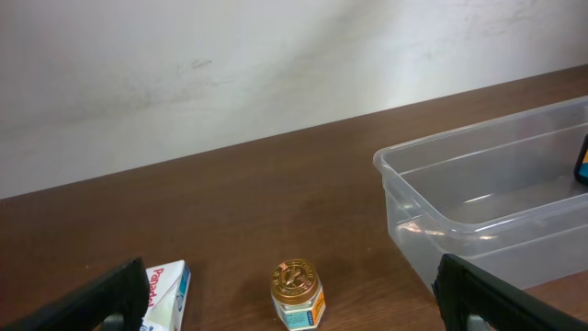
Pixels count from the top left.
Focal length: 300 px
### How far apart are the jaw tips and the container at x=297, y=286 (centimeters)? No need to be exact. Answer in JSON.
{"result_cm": 15}

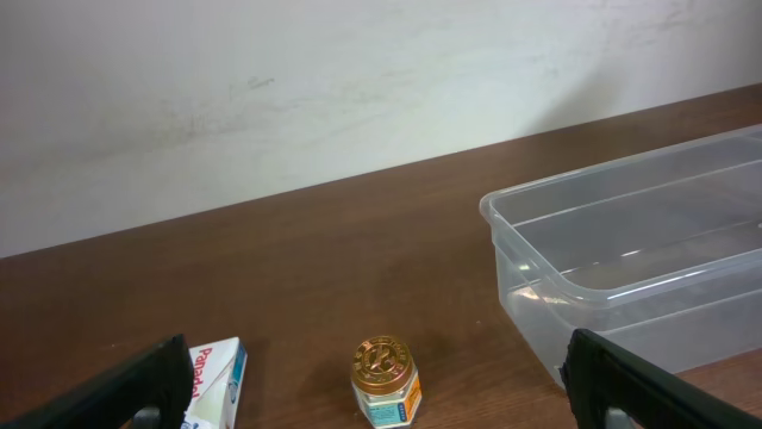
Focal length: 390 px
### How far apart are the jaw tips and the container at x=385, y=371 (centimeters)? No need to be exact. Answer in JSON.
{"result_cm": 15}

